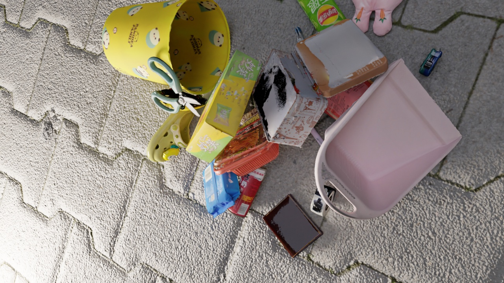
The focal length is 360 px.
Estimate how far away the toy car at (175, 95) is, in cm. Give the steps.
Opposite edges: (155, 93), (205, 103)
True size across the view ~ 12.9 cm
Apparent size = sqrt((205 - 155)**2 + (103 - 93)**2) = 51 px
Distance from the camera = focal length * true size / apparent size = 360 * 12.9 / 51 = 91.1 cm
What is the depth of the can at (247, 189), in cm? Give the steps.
Opposite edges: (258, 168), (236, 215)
True size across the view ~ 12.8 cm
Apparent size = sqrt((258 - 236)**2 + (215 - 168)**2) = 52 px
Distance from the camera = focal length * true size / apparent size = 360 * 12.8 / 52 = 88.6 cm
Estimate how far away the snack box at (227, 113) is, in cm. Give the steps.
Opposite edges: (249, 56), (202, 160)
True size across the view ~ 25.5 cm
Apparent size = sqrt((249 - 202)**2 + (160 - 56)**2) = 114 px
Distance from the camera = focal length * true size / apparent size = 360 * 25.5 / 114 = 80.5 cm
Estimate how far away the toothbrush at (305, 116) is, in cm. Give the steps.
Opposite edges: (315, 92), (289, 144)
True size across the view ~ 13.9 cm
Apparent size = sqrt((315 - 289)**2 + (144 - 92)**2) = 58 px
Distance from the camera = focal length * true size / apparent size = 360 * 13.9 / 58 = 86.3 cm
